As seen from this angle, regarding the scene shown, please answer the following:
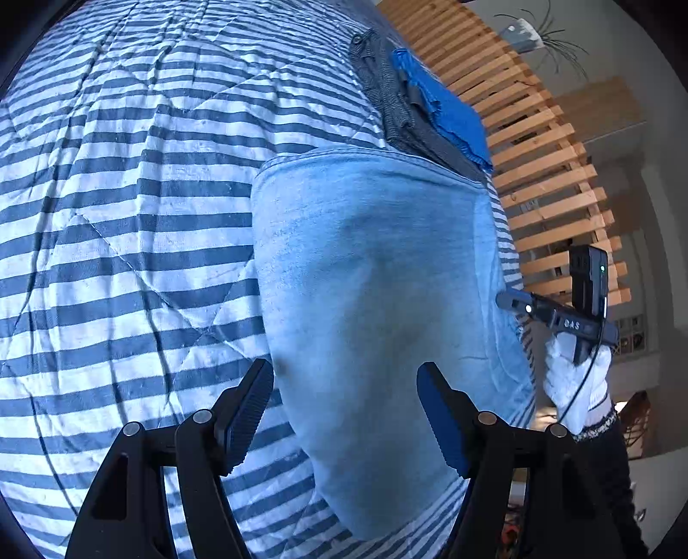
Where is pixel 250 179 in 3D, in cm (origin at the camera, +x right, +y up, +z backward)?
(-6.2, 7.3, -15.2)

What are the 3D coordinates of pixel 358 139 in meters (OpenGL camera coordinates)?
(0.012, 0.147, -0.225)

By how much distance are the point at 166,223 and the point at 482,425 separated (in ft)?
0.554

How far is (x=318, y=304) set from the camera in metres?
0.151

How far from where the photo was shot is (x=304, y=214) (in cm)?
15.1

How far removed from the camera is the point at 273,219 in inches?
5.71

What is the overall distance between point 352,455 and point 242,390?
0.338ft

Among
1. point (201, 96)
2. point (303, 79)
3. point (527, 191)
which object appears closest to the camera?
point (201, 96)

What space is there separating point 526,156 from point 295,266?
58.3 cm

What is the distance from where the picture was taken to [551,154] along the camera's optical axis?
374 millimetres

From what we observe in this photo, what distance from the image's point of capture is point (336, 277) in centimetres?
15.7

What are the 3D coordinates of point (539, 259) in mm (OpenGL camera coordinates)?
(407, 70, -447)

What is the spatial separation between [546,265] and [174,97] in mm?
630

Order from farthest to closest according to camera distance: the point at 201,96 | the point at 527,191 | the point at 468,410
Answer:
the point at 527,191 → the point at 201,96 → the point at 468,410

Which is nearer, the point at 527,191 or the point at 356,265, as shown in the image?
the point at 356,265

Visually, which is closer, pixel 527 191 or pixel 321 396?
pixel 321 396

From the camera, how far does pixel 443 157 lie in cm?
28.1

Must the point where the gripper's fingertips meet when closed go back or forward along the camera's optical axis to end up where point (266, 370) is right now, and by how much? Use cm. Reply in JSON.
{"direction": "back", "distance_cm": 2.6}

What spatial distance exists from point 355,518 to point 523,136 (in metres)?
0.702

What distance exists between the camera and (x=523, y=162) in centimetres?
43.5

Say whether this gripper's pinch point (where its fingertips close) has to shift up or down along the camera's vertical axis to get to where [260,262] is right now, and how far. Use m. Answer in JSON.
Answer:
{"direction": "up", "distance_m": 0.051}

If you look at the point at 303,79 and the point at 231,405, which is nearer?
the point at 231,405

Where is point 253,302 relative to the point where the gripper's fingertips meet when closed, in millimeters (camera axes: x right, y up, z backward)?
(-52, 29, -13)

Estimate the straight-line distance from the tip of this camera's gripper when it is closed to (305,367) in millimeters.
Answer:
27

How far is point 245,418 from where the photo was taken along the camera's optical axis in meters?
0.077

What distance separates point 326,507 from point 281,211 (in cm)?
20.4

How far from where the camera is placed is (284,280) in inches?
5.67
